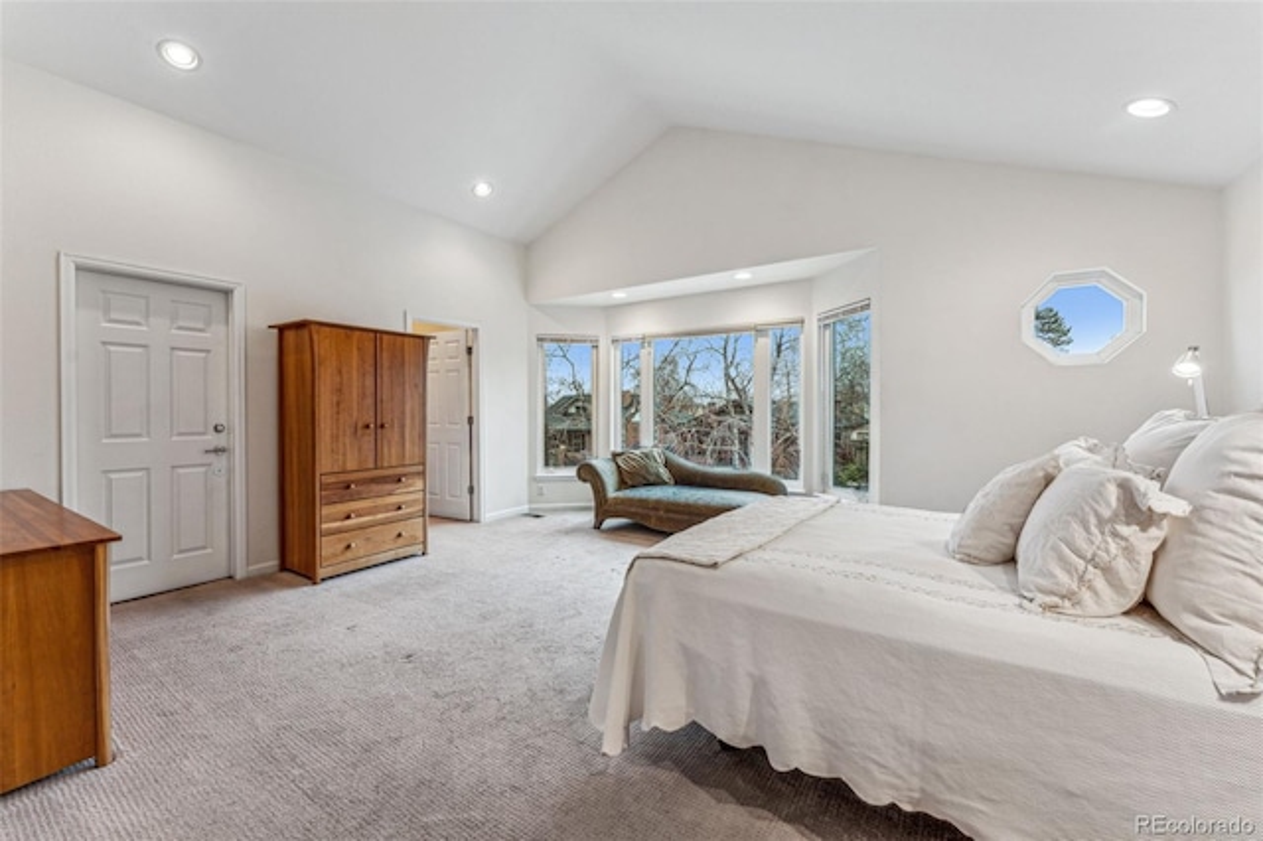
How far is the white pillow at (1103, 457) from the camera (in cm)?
176.4
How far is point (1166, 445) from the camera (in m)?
1.624
